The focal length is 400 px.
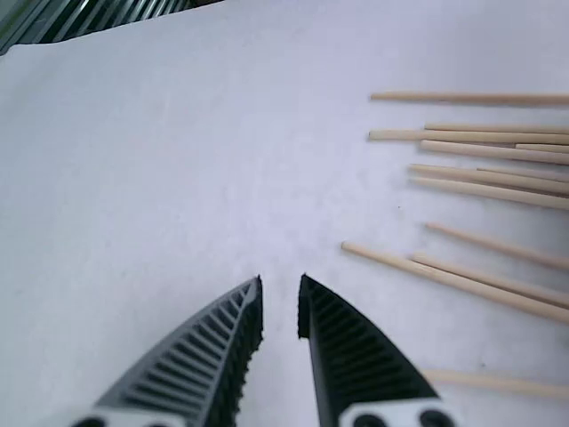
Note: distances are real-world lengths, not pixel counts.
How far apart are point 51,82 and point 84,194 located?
19.4 cm

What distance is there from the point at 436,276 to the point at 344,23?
239mm

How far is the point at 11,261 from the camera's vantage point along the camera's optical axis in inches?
11.47

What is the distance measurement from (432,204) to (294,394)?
124 millimetres

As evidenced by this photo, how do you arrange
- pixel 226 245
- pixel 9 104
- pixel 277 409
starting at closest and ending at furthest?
1. pixel 277 409
2. pixel 226 245
3. pixel 9 104

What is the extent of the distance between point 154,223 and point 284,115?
0.12 meters

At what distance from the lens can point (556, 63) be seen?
25.4 centimetres

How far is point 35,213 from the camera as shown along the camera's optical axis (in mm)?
313

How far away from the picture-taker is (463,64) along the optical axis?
0.905 ft

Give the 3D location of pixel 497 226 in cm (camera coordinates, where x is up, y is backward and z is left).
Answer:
(-0.6, -20.6, -10.9)

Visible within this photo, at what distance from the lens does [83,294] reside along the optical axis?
256 mm

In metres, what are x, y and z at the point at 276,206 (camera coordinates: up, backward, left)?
(0.005, -0.253, 0.006)

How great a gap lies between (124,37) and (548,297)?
0.45 metres

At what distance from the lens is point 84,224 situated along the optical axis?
11.47 inches

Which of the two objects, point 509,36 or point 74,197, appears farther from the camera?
point 74,197

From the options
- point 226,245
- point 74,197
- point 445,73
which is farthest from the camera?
point 74,197

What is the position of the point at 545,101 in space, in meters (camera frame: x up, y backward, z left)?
(0.067, -0.240, -0.155)

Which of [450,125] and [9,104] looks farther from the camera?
[9,104]

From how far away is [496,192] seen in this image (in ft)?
0.71

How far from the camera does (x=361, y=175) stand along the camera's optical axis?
248mm

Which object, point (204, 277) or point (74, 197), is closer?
point (204, 277)

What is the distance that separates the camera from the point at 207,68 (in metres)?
0.36

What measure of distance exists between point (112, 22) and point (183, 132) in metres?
0.56
